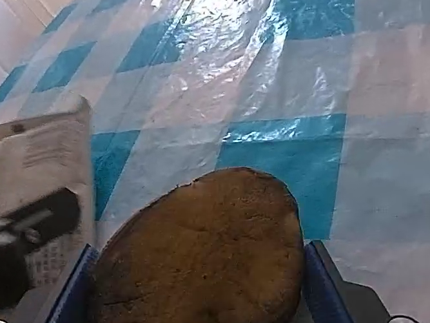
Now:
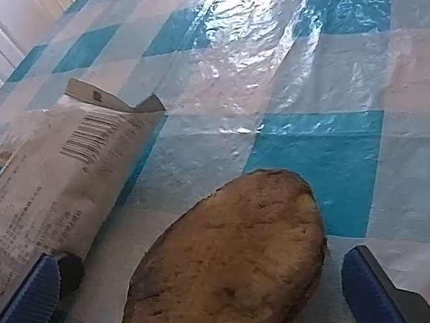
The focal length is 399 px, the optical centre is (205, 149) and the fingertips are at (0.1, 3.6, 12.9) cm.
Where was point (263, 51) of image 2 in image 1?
[230, 61]
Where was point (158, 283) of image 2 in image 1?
[128, 287]
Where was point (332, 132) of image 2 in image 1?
[296, 137]
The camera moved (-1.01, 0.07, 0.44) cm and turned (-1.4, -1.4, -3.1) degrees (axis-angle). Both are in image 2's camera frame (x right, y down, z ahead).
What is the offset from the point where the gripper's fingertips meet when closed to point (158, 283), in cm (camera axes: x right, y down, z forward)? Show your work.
Match in image 1: (128, 287)
Lens distortion: too large to triangulate
Depth ≈ 11.9 cm
Right of the camera ≈ -1.4 cm
Down from the camera ≈ 4.2 cm
Offset = (right, down, depth) - fingertips = (-1.4, 4.2, 11.9) - (0.1, 3.6, 12.9) = (-1.5, 0.6, -1.0) cm
Would the fingertips close on that exact spot? yes
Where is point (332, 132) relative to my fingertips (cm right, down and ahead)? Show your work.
Match in image 1: (296, 137)
Lens distortion: too large to triangulate
Depth ≈ 16.2 cm
Right of the camera ≈ 5.4 cm
Down from the camera ≈ -0.7 cm
Offset = (right, down, depth) - fingertips = (5.4, -0.7, 16.2) - (0.1, 3.6, 12.9) = (5.3, -4.3, 3.3) cm
Would the fingertips close on that exact spot? no
